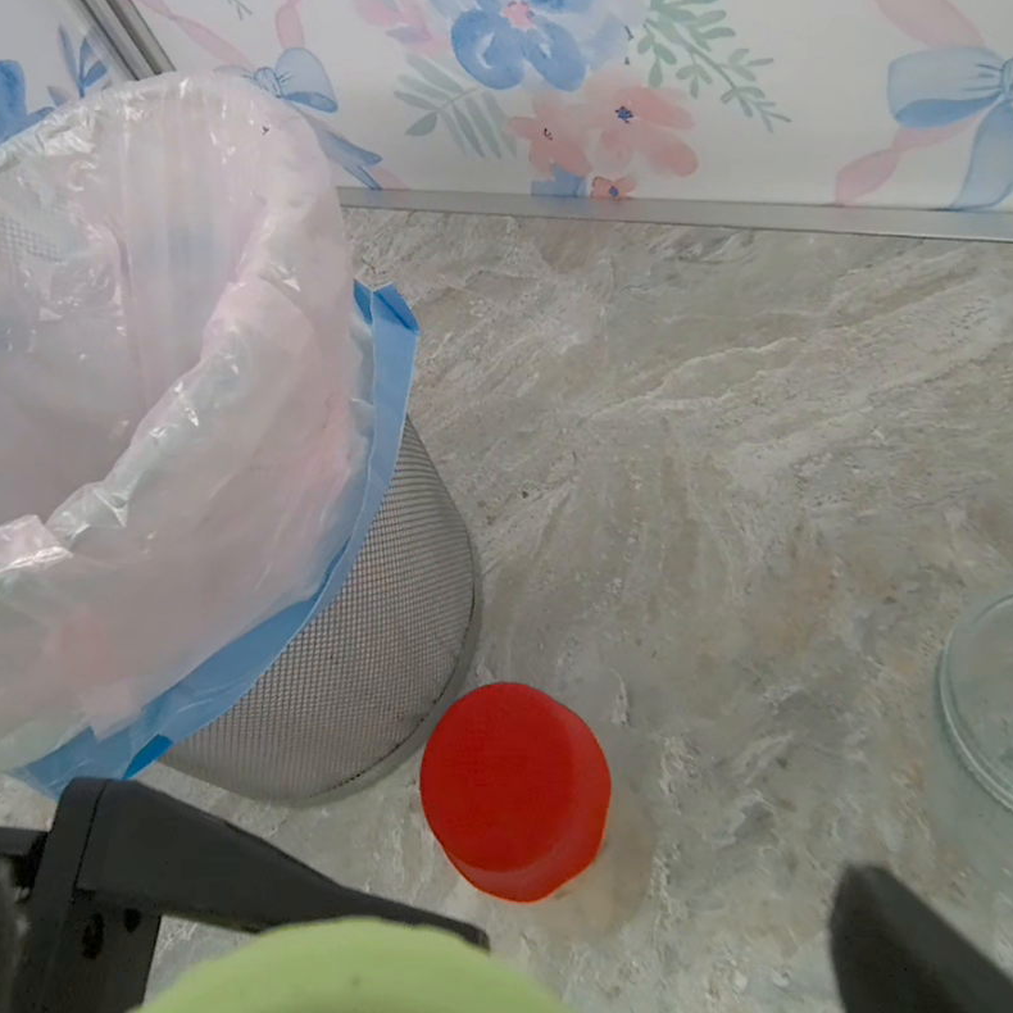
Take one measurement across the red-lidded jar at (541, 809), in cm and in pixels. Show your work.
Physical size ≈ 6.9 cm
Endpoints: (451, 863), (613, 768)
Size in the image = √((613 - 451)² + (863 - 768)²) = 188 px
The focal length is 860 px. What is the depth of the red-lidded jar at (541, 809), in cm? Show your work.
Depth = focal length × physical size / size in the image = 860 × 6.9 / 188 = 31.6 cm
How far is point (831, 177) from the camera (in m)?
0.585
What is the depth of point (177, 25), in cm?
78.4
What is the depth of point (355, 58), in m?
0.711
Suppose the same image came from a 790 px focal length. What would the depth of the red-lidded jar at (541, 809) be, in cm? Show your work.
Depth = focal length × physical size / size in the image = 790 × 6.9 / 188 = 29.0 cm
